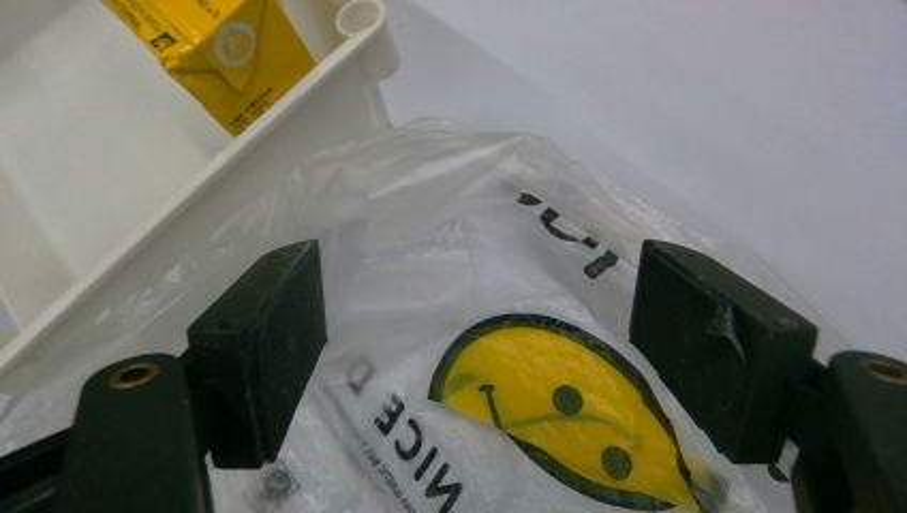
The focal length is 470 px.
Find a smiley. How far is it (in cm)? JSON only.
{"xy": [531, 375], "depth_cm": 19.1}
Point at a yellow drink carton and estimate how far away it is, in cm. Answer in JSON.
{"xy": [225, 43], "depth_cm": 14.5}
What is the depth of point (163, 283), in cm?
16.2
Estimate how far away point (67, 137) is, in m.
0.289
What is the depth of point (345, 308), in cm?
21.0
